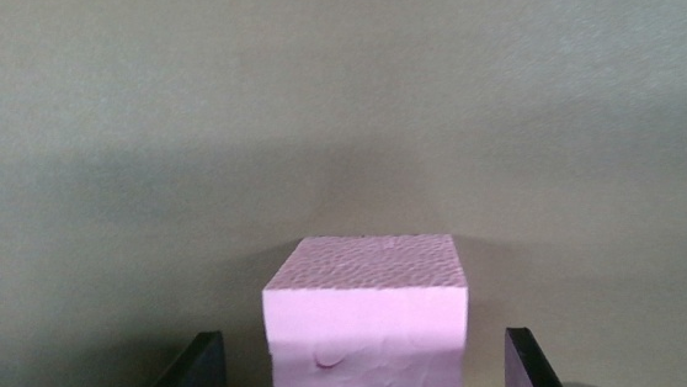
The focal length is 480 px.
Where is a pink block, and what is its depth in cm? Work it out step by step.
Location: (365, 313)
Edges: (270, 346), (463, 346)
Size in the image = 463 − 270 = 193 px
Actual size ≈ 5.5 cm
Distance = focal length × actual size / size in the image = 480 × 5.5 / 193 = 13.7 cm
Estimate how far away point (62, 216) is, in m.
0.195
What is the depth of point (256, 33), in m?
0.186
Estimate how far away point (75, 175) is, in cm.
19.3
